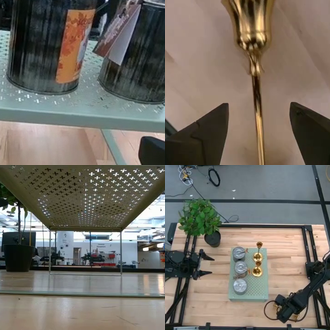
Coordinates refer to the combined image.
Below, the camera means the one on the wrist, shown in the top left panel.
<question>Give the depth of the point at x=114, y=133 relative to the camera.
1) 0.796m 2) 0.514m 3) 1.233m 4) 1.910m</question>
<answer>2) 0.514m</answer>
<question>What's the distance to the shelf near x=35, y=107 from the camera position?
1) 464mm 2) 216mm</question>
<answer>2) 216mm</answer>
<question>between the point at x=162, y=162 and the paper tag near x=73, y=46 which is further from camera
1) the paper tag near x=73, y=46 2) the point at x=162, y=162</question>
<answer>1) the paper tag near x=73, y=46</answer>
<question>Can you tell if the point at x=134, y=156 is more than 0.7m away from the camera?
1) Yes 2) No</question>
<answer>2) No</answer>
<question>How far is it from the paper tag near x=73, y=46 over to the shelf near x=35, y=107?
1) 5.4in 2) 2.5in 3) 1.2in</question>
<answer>2) 2.5in</answer>
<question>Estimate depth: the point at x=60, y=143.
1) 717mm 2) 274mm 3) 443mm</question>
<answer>3) 443mm</answer>
